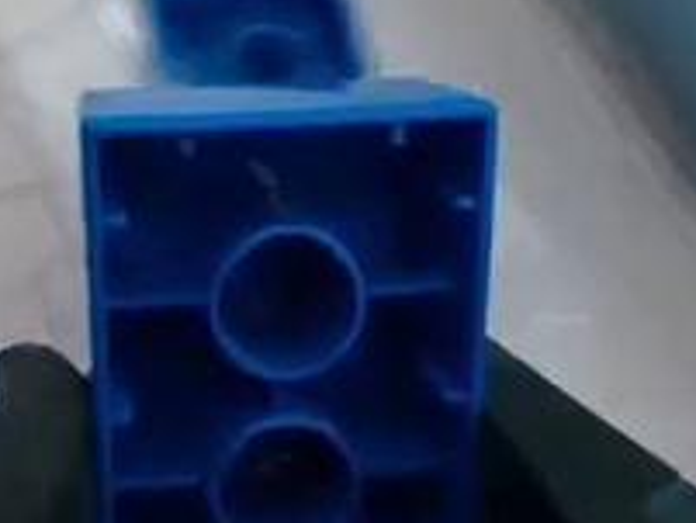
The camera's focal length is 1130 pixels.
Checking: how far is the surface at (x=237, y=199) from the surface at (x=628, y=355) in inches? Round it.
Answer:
The surface at (x=237, y=199) and the surface at (x=628, y=355) are 5 inches apart.
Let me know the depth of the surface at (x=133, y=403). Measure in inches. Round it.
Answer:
In camera coordinates, the surface at (x=133, y=403) has a depth of 3 inches.
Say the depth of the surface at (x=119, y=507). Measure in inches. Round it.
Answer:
The surface at (x=119, y=507) lies at roughly 3 inches from the camera.
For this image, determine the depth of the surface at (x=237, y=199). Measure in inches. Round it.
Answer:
From the viewpoint of this photo, the surface at (x=237, y=199) is 3 inches away.
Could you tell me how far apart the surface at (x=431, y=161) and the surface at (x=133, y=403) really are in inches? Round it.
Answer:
The actual distance between the surface at (x=431, y=161) and the surface at (x=133, y=403) is close to 1 inch.
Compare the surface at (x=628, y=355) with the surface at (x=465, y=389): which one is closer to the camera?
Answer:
Of the surface at (x=628, y=355) and the surface at (x=465, y=389), the lower depth value goes to the surface at (x=465, y=389).
